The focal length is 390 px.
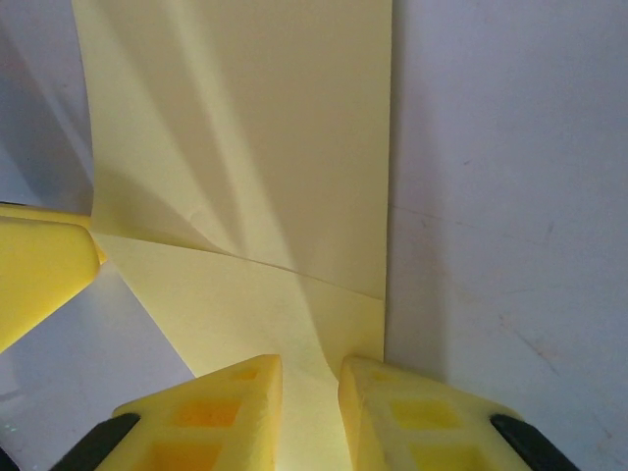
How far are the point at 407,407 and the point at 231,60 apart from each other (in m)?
0.081

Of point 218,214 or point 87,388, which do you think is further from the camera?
point 87,388

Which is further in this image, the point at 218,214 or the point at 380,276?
the point at 218,214

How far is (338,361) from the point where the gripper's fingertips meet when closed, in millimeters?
6

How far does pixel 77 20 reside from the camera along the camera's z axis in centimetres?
11.2

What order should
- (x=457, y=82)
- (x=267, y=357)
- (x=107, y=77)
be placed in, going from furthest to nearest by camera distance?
(x=107, y=77), (x=267, y=357), (x=457, y=82)

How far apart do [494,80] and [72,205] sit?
0.144m

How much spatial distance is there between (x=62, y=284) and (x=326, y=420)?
7.6 centimetres

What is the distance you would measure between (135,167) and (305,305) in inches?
2.62

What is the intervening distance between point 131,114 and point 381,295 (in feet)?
0.282

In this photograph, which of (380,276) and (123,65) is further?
(123,65)

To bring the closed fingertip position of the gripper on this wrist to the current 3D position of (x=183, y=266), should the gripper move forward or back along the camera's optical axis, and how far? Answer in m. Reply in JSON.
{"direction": "forward", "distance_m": 0.021}

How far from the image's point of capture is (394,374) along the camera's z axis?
0.262 feet

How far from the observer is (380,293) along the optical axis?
0.082 metres

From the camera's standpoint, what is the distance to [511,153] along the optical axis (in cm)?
6.2

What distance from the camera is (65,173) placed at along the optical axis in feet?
0.452

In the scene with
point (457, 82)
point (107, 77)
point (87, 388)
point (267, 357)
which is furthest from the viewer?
point (87, 388)

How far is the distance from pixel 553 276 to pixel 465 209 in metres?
0.018

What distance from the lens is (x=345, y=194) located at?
0.080m

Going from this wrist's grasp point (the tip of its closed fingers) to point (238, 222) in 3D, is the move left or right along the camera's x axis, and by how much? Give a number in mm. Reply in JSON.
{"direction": "left", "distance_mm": 20}

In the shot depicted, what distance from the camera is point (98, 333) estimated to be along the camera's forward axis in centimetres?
15.8

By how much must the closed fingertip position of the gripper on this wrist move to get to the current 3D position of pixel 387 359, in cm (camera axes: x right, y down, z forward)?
(1.5, -0.6, -0.8)

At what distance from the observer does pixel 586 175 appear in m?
0.057

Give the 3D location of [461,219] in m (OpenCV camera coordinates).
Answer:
(0.027, -0.003, 0.069)

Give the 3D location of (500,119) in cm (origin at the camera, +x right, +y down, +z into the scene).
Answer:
(3.0, -1.9, 6.2)

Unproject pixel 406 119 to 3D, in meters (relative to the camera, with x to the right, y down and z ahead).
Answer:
(0.017, -0.021, 0.069)

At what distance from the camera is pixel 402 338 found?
0.269 ft
